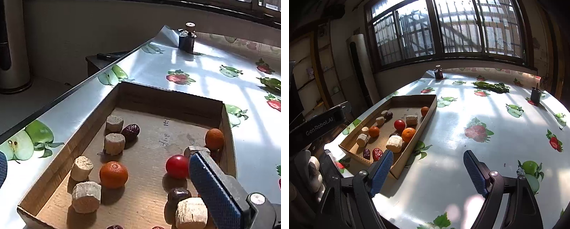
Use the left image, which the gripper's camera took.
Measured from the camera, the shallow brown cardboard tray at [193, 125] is 37 cm away.
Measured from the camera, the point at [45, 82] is 200 cm away.
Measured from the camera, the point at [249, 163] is 30 cm away.
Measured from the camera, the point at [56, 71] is 192 cm away.
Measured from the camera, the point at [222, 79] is 56 cm away.
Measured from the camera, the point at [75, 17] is 156 cm away.
